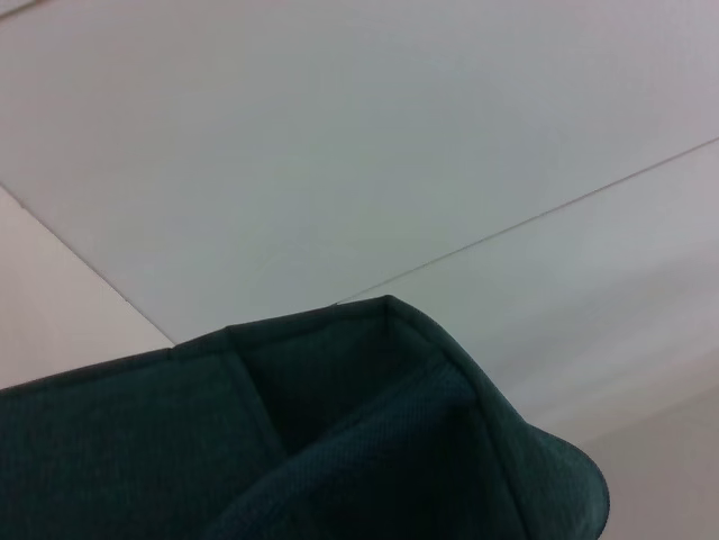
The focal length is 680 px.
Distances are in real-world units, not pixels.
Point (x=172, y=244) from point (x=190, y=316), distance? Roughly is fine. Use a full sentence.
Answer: In the real scene, point (x=172, y=244) and point (x=190, y=316) are separated by 0.10m, point to point.
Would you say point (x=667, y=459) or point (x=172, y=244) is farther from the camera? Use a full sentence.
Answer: As for point (x=667, y=459) and point (x=172, y=244), the farther away is point (x=667, y=459).
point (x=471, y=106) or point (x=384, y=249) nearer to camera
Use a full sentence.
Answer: In the depth comparison of point (x=471, y=106) and point (x=384, y=249), the closer one is point (x=471, y=106).
